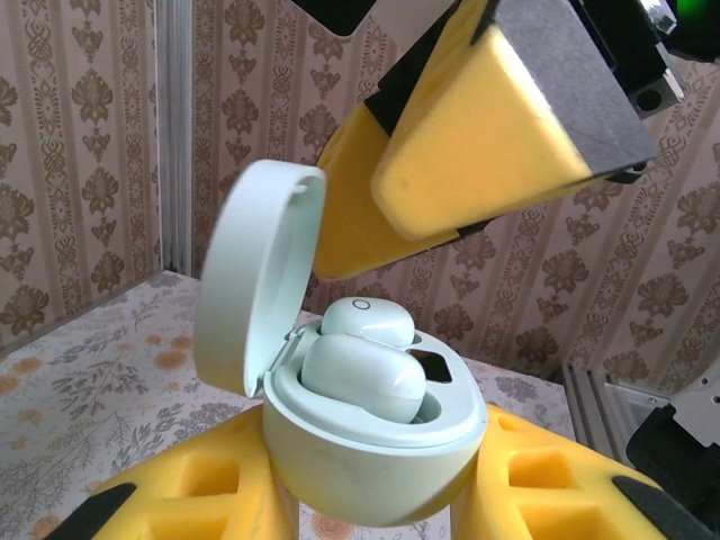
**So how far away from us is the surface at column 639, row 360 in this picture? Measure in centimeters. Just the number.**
68

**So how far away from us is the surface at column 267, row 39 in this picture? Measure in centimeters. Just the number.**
67

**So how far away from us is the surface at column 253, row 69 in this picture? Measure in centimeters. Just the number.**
69

